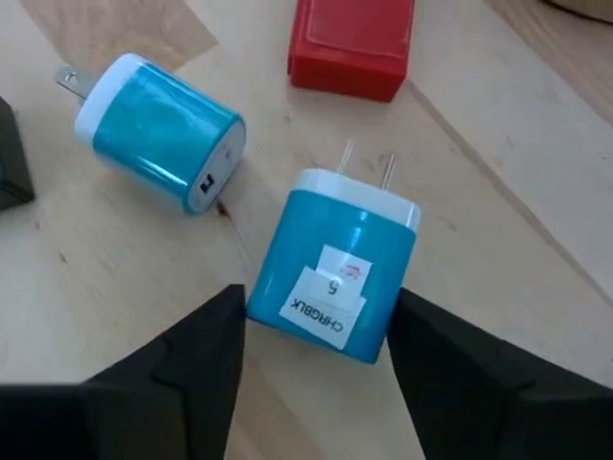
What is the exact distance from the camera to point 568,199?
0.434 feet

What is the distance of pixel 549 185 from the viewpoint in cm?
13.3

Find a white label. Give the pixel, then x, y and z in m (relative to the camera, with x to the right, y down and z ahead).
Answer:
(333, 281), at (0.005, 0.010, 0.084)

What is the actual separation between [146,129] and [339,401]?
8.4cm

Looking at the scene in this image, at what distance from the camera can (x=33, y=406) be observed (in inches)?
1.33

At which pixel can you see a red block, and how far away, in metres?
(351, 46), 0.121 metres

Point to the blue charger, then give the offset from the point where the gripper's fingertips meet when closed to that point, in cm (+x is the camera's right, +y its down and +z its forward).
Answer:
(314, 318), offset (-0.1, -0.1, -2.7)

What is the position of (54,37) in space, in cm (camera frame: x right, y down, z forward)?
(-8.3, -6.3, 13.1)

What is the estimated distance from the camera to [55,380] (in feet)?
0.345

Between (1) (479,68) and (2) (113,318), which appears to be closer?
(2) (113,318)

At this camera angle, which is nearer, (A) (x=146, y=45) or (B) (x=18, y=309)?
(B) (x=18, y=309)

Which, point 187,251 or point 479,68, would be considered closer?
point 187,251

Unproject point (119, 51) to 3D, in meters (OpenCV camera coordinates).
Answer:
(-0.061, -0.058, 0.131)

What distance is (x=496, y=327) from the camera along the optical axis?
0.394 ft

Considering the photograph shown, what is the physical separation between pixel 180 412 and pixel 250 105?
99 millimetres

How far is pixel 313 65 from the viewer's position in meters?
0.123

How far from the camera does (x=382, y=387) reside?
0.371 ft

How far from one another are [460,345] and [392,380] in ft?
0.148

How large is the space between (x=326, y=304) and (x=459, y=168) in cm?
7.3

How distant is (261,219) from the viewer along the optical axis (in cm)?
12.2
